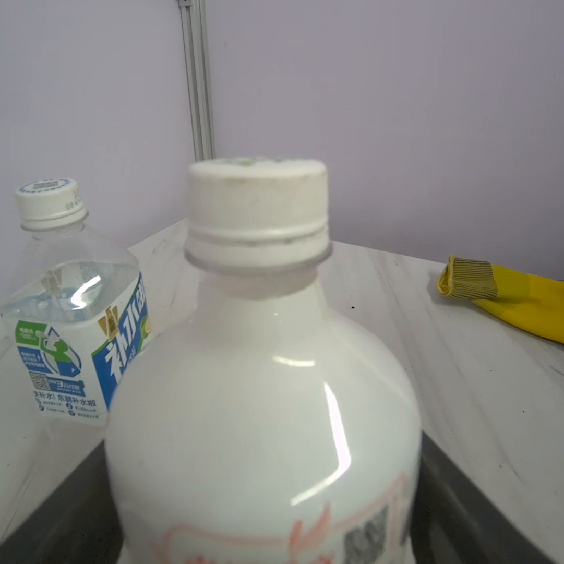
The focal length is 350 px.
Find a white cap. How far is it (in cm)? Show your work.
Location: (258, 209)
Opposite edges: (188, 214), (327, 214)
Size in the image = 327 − 188 = 139 px
Physical size ≈ 2.7 cm
Distance from the camera = focal length × physical size / size in the image = 350 × 2.7 / 139 = 6.8 cm
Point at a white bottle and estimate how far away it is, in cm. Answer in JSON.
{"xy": [262, 442], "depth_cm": 6.0}
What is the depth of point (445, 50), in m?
0.483
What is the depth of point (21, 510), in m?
0.235
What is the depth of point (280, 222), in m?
0.065
